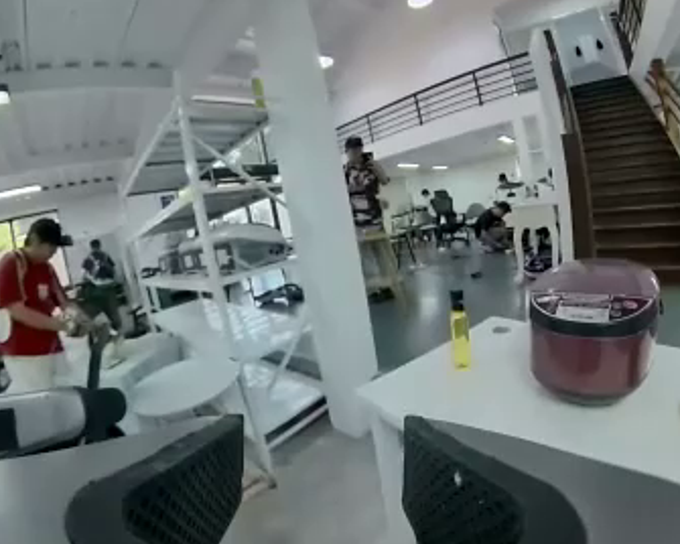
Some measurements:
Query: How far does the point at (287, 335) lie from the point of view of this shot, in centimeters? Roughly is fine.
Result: 164 cm
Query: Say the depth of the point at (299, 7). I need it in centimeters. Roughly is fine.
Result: 132 cm
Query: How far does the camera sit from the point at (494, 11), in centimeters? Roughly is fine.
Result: 509 cm
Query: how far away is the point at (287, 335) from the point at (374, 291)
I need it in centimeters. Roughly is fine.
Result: 163 cm
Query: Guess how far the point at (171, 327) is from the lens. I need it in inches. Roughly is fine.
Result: 85 in
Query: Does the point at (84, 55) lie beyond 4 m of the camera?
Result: No
